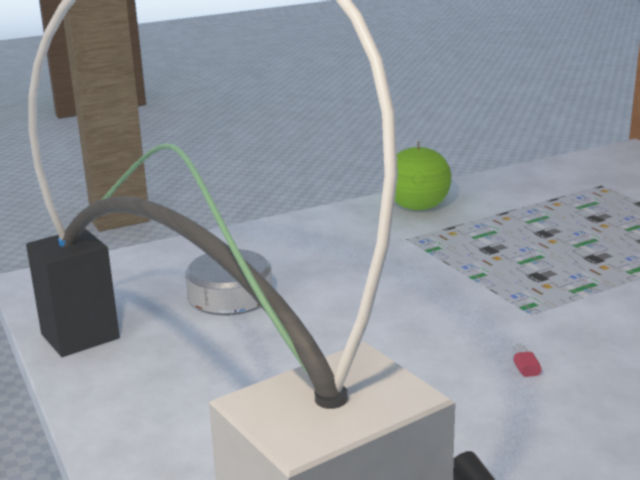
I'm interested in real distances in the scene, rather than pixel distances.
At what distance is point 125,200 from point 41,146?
2.787 m

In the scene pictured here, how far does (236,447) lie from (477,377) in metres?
0.355

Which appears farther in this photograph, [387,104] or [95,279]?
[95,279]

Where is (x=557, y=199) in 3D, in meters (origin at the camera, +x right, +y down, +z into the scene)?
(0.289, -0.049, 1.176)

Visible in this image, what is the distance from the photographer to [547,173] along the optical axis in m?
1.259

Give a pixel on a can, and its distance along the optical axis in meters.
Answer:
(220,287), 0.918 meters

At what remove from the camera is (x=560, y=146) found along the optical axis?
127.42 inches

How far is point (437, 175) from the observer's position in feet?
3.671

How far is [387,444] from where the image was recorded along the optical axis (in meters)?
0.503

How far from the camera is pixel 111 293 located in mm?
876

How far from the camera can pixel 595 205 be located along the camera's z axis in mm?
1156

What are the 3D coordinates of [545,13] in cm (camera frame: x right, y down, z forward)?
(121.5, -122.0, 521.2)

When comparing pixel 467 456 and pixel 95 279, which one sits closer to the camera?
pixel 467 456

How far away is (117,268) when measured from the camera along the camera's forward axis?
3.399 ft

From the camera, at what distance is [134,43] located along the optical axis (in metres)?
3.711

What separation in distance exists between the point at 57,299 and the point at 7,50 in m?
4.257

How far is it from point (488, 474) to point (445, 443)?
78 millimetres

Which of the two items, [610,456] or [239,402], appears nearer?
[239,402]
